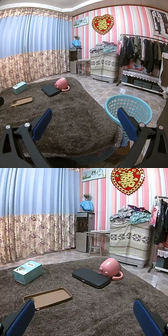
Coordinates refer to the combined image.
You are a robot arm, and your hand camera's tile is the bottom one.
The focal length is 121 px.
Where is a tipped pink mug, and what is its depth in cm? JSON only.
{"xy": [110, 268], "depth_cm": 47.2}
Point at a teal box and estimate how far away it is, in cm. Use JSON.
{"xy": [27, 271], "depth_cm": 42.8}
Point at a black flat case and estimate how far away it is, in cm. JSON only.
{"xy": [91, 277], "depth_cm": 46.9}
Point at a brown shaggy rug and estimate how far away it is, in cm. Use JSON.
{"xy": [73, 328], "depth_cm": 25.0}
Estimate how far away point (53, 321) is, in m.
0.268
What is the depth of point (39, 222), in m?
2.437
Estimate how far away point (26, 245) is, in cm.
237.2
